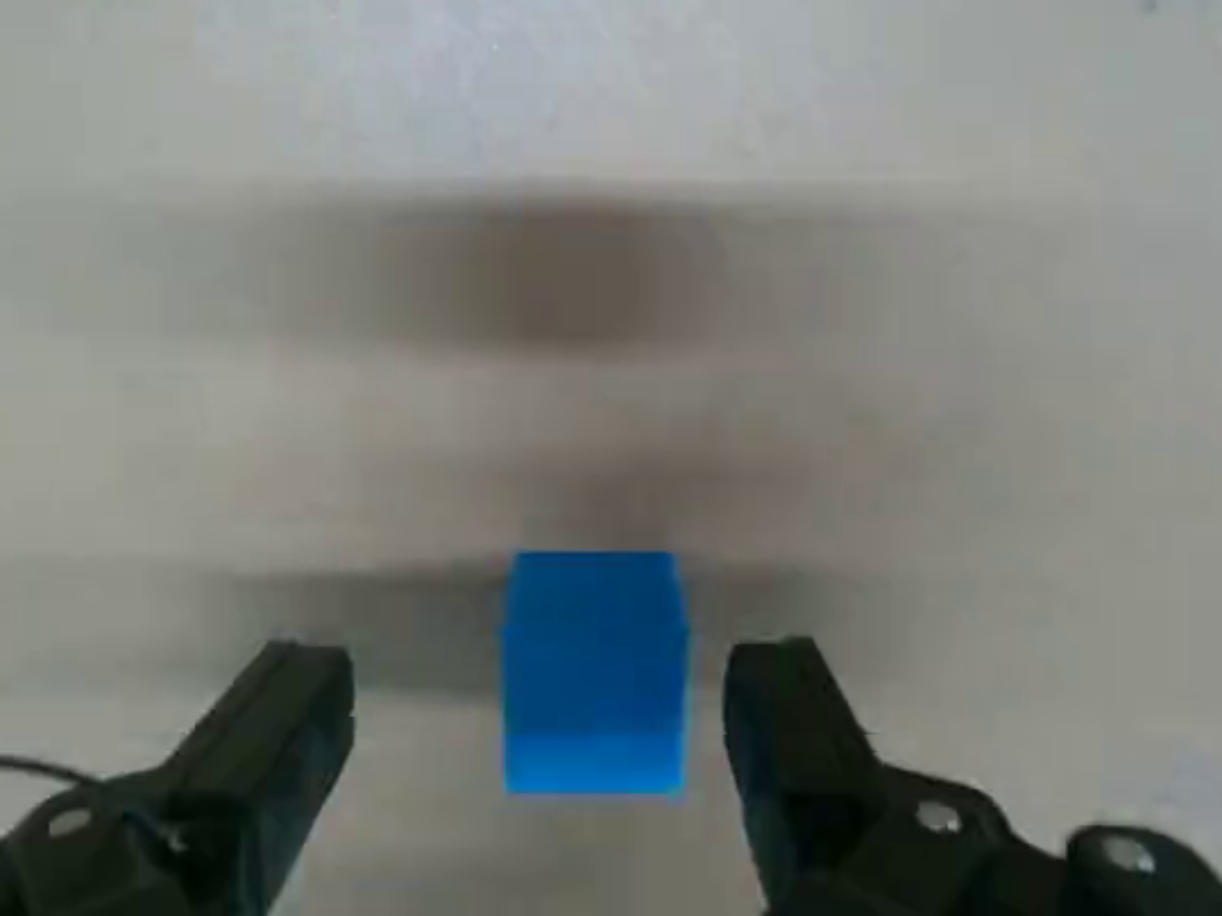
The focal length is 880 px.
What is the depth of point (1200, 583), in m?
0.202
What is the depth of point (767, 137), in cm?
17.4
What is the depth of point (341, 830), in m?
0.215
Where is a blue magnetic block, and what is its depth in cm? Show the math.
Position in the image: (595, 672)
Edge pixels: (593, 552), (593, 794)
Apparent span = 794 - 552 = 242 px
Actual span ≈ 4.8 cm
Depth = focal length * actual span / apparent span = 880 * 4.8 / 242 = 17.5 cm
